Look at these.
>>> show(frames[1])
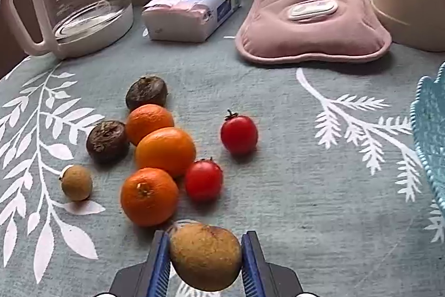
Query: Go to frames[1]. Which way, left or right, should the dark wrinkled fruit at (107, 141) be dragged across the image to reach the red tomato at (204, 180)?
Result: right
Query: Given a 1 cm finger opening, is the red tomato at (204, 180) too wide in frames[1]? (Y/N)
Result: Y
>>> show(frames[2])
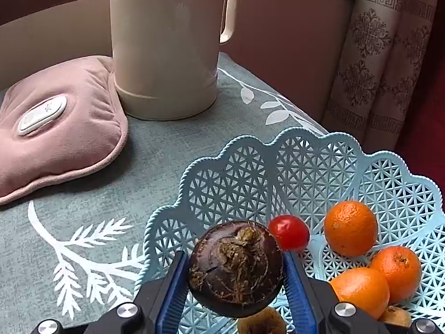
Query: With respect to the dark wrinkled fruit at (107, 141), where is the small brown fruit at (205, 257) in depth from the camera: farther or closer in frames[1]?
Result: closer
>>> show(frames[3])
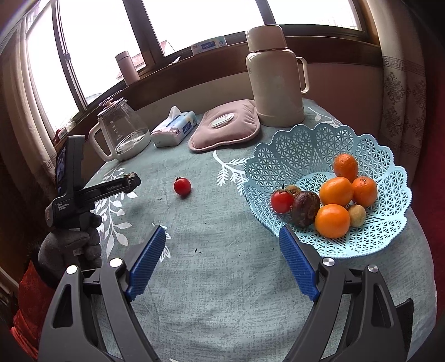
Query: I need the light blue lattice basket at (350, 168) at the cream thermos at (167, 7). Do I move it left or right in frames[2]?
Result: left
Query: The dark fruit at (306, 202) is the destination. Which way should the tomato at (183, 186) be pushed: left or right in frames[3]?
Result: right
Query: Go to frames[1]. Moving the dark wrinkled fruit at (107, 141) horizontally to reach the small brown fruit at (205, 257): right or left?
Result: right
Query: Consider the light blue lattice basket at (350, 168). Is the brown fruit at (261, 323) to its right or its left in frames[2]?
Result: left
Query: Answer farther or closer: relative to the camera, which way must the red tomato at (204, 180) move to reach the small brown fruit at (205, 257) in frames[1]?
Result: closer
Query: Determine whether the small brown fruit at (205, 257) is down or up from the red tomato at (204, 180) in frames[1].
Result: down
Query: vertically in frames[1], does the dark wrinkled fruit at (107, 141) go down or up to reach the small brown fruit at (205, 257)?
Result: down
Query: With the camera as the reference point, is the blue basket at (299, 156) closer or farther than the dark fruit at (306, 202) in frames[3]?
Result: farther
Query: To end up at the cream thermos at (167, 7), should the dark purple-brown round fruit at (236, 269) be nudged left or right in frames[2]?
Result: left
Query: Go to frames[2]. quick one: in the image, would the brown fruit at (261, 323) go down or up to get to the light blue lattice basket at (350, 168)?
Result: up
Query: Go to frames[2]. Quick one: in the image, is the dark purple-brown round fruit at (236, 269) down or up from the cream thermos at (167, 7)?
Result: down
